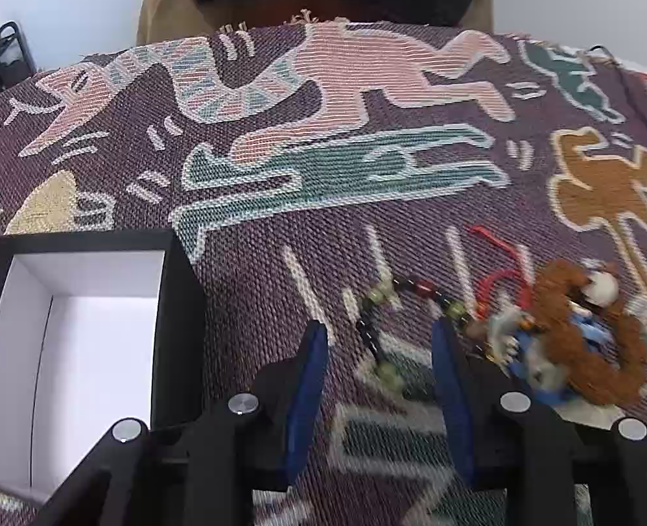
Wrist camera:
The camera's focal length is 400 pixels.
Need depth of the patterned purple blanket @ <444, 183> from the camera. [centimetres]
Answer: About 24.7 centimetres.
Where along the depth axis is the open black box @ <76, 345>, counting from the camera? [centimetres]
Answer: 18.3 centimetres from the camera.
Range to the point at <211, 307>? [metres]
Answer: That's 0.201 metres.
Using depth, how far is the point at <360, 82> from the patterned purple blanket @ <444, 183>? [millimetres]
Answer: roughly 124 millimetres
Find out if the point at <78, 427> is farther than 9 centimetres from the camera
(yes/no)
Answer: yes
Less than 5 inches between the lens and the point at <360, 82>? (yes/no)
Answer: no
